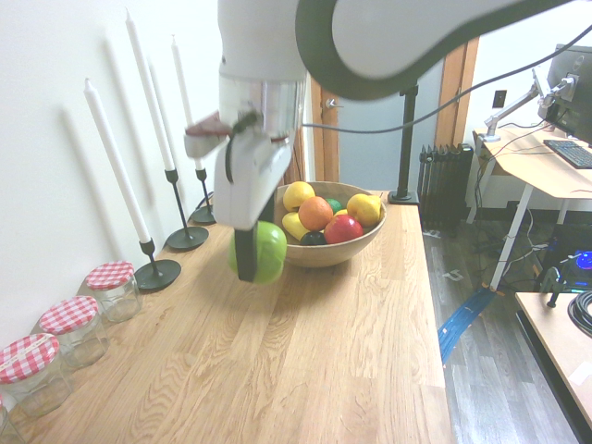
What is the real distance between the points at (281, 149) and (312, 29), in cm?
20.2
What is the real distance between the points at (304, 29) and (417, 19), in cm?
7.4
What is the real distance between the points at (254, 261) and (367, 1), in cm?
28.0
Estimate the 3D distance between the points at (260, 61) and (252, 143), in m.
0.073
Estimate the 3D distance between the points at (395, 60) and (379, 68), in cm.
1.1
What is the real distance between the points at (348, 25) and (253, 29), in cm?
11.3
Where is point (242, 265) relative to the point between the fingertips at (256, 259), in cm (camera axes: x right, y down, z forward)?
-1.1, 0.2, -4.7
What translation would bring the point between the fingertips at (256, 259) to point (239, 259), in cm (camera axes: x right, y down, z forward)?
-1.5, -0.5, -5.1
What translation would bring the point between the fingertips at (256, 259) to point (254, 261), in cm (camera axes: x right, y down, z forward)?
0.4, -0.3, -5.4
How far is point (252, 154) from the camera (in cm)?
31.9
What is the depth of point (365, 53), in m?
0.241
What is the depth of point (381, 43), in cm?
23.8
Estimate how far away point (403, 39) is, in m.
0.239
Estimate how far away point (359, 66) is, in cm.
24.7
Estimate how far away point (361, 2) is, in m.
0.229
